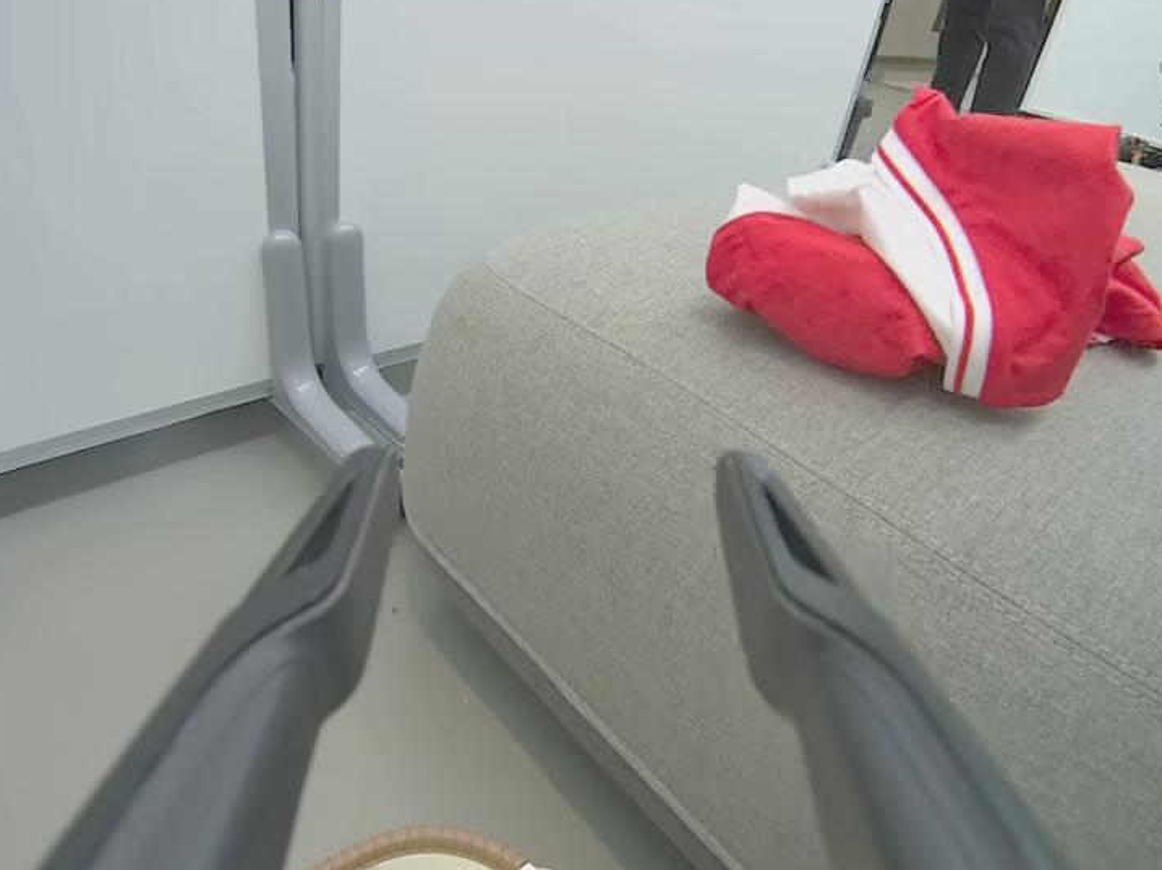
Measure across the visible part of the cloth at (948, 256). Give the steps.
Physical size ~ 12.2 cm
Edges: (926, 366), (977, 115)
Size in pixels = sqrt((977 - 926)**2 + (366 - 115)**2) = 256 px
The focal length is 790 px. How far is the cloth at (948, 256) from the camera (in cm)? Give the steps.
Depth = focal length * physical size / size in pixels = 790 * 12.2 / 256 = 37.6 cm
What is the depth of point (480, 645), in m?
0.667
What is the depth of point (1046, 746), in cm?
29.1
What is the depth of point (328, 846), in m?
0.509
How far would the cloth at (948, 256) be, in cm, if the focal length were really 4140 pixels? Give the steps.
Depth = focal length * physical size / size in pixels = 4140 * 12.2 / 256 = 197.3 cm
